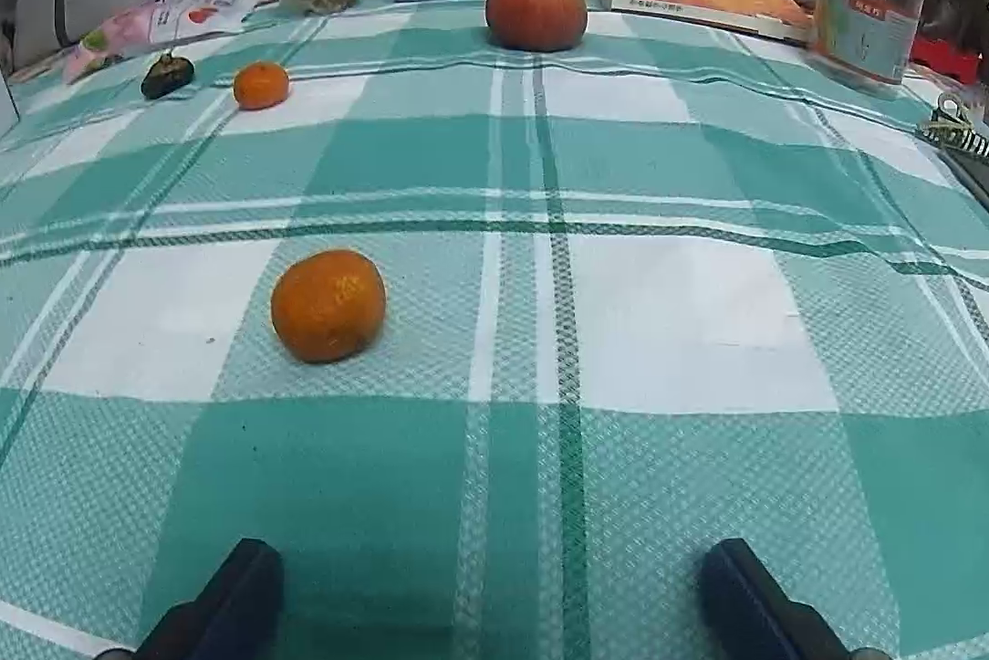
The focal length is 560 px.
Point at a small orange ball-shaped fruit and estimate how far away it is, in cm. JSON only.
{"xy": [330, 301], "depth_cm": 13.8}
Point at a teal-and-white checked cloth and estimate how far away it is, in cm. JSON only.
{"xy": [695, 301], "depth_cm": 16.5}
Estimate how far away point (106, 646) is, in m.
0.098
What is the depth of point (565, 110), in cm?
25.3
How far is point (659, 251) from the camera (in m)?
0.180
